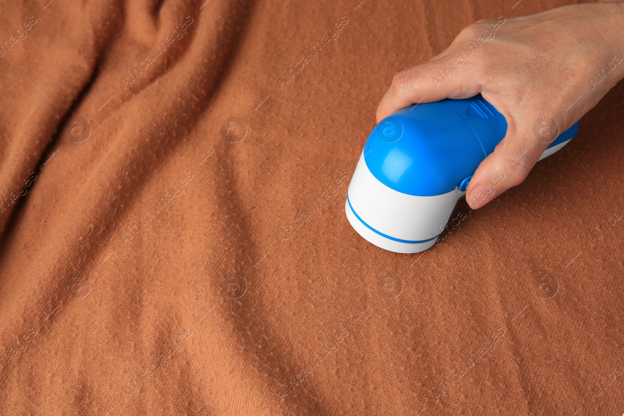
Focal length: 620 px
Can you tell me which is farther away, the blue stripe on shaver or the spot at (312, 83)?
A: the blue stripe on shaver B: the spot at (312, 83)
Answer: B
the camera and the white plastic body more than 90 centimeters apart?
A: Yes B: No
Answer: B
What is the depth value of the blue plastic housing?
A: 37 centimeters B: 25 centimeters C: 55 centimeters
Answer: A
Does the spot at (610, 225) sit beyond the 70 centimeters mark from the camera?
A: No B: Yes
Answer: A
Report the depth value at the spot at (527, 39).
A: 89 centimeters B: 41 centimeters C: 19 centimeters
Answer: B
